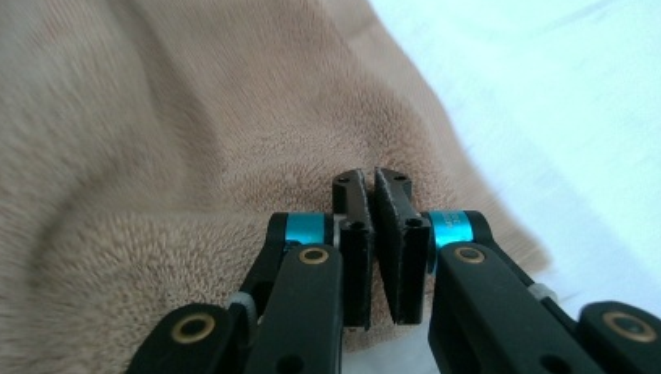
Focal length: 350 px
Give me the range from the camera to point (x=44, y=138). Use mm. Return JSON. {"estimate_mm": 118}
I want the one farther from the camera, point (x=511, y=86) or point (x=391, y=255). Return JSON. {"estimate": "point (x=511, y=86)"}
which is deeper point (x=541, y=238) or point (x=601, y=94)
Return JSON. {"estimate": "point (x=601, y=94)"}
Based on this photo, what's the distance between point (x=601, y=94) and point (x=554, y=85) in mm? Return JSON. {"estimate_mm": 17}
